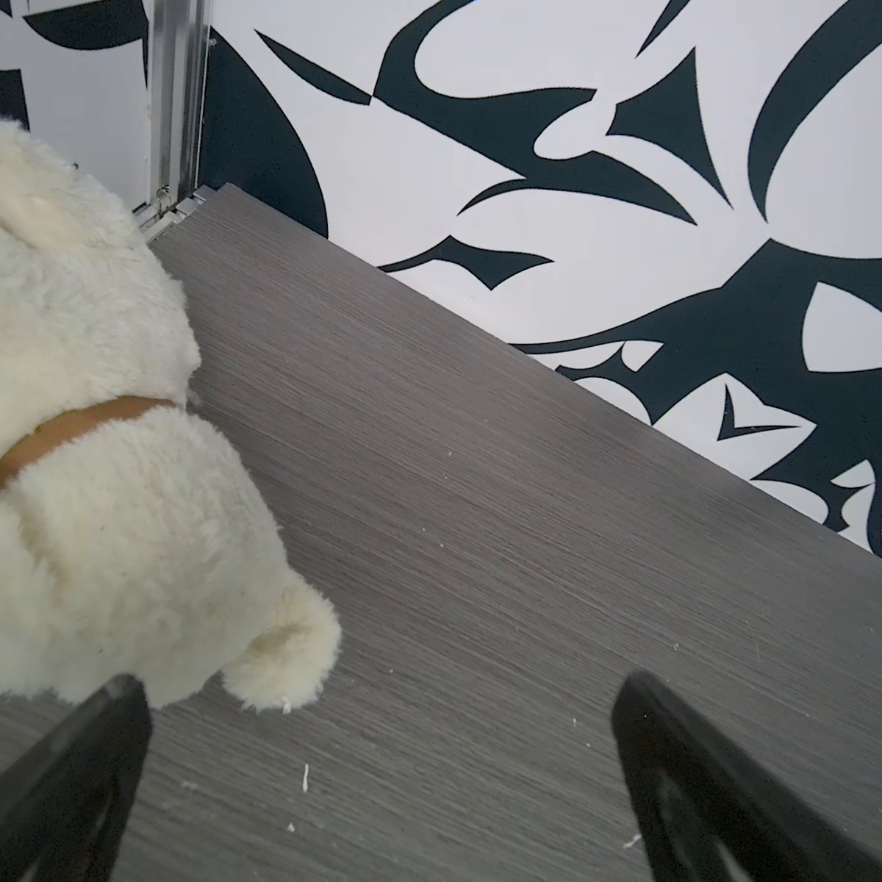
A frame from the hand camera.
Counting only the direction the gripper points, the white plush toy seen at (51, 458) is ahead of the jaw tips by 9.1 cm.
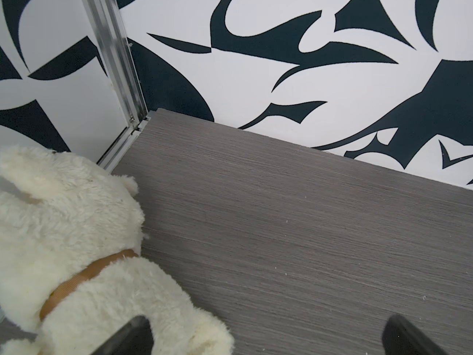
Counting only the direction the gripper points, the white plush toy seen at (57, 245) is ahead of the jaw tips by 9.7 cm.
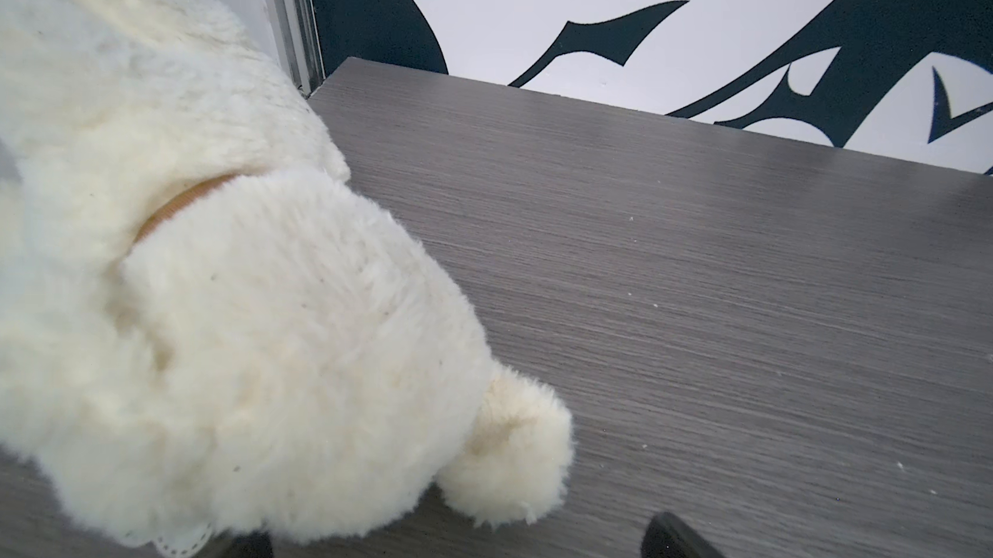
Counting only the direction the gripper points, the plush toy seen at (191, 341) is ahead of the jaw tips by 0.9 cm.
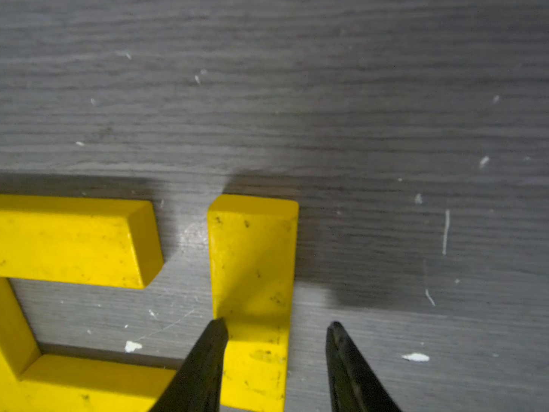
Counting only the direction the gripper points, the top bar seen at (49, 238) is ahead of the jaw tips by 1.2 cm.
